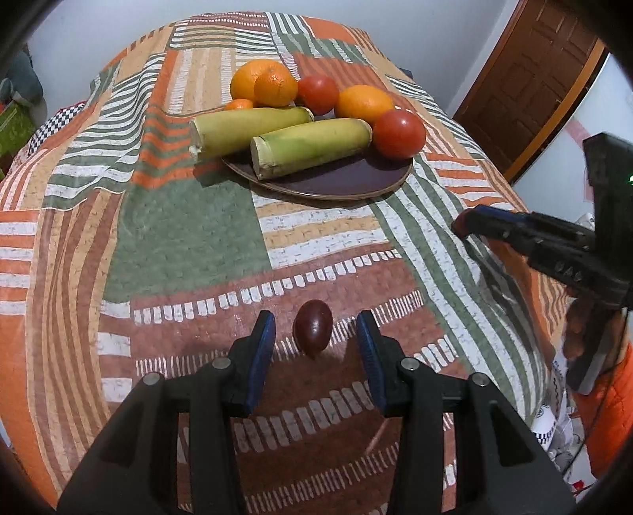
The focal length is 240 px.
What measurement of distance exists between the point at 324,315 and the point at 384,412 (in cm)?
6.0

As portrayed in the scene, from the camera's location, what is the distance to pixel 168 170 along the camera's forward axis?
6.68 inches

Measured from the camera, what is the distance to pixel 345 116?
210 millimetres

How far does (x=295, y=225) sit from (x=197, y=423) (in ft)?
0.427

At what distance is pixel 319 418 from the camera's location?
0.313 feet

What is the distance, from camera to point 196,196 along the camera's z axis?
0.160 m

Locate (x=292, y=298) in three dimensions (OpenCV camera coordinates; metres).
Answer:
(-0.014, 0.024, 0.133)

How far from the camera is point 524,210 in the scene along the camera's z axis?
0.249m

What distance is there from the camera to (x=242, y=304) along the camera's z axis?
4.95 inches

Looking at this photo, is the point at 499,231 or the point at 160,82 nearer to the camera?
the point at 499,231

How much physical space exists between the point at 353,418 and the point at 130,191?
8.45 inches

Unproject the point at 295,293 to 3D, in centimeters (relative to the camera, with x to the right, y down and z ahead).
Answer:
(-1.2, 2.1, 13.5)

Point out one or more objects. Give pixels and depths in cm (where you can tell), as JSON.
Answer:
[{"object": "brown plate", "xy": [356, 186], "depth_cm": 18.2}, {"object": "wooden door", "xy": [534, 79]}]

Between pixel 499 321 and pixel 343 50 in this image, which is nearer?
pixel 499 321

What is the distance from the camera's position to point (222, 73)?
0.840 ft

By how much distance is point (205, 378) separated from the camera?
0.218 feet

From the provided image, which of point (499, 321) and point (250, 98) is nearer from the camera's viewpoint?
point (499, 321)

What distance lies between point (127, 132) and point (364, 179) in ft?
0.890
